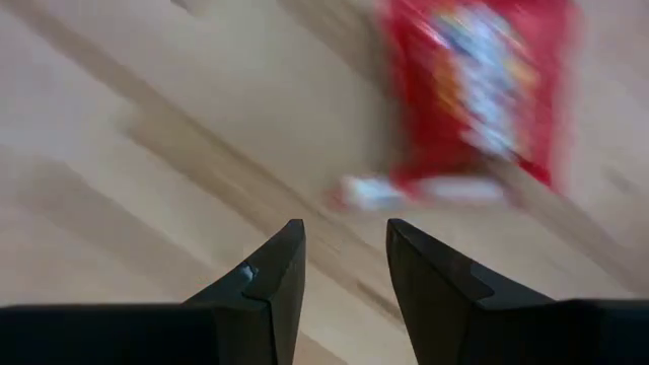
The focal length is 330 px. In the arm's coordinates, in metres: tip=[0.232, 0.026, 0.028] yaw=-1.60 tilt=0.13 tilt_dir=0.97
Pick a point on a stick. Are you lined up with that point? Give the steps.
Stick: pixel (406, 191)
Going straight down, the gripper lands at: (356, 199)
Error right in the picture ~ 0.020 m
Error up in the picture ~ 0.006 m
Picture right, in the arm's axes = (cos(yaw), sin(yaw)) = (cos(-1.60), sin(-1.60)) = (-0.029, -1.000)
Picture up, in the arm's axes = (-sin(yaw), cos(yaw)) = (1.000, -0.029)
Move = error right * picture right + error up * picture up = 0.020 * (-0.029, -1.000) + 0.006 * (1.000, -0.029) = (0.005, -0.020) m
Goal = tip + move = (0.232, 0.026) + (0.005, -0.020) = (0.237, 0.006) m
Distance to move = sqrt(0.005**2 + (-0.020)**2) = 0.021 m
Lined up (within 0.02 m)? 0.021 >= 0.02, so no
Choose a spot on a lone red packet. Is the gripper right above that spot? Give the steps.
Lone red packet: pixel (477, 81)
Going straight down, the gripper lands at: (356, 199)
Error right in the picture ~ 0.041 m
Error up in the picture ~ 0.049 m
Picture right, in the arm's axes = (cos(yaw), sin(yaw)) = (cos(-1.60), sin(-1.60)) = (-0.029, -1.000)
Picture up, in the arm's axes = (-sin(yaw), cos(yaw)) = (1.000, -0.029)
Move = error right * picture right + error up * picture up = 0.041 * (-0.029, -1.000) + 0.049 * (1.000, -0.029) = (0.048, -0.042) m
Goal = tip + move = (0.232, 0.026) + (0.048, -0.042) = (0.280, -0.016) m
Distance to move = sqrt(0.048**2 + (-0.042)**2) = 0.064 m
Lined up (within 0.02 m)? 0.064 >= 0.02, so no
